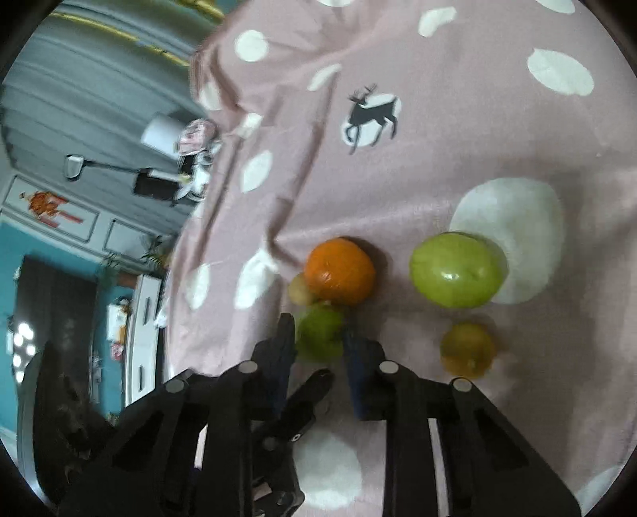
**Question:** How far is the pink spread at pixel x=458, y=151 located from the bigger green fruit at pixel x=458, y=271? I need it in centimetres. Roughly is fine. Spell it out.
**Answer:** Nine centimetres

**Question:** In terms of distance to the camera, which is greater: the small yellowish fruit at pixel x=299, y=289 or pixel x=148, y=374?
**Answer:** Pixel x=148, y=374

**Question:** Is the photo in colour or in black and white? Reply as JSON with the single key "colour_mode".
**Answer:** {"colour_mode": "colour"}

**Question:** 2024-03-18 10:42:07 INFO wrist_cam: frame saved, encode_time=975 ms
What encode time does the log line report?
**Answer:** 975 ms

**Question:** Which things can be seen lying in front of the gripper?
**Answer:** An orange fruit, green fruits and small yellowish fruits

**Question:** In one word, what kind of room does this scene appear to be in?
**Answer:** Bedroom

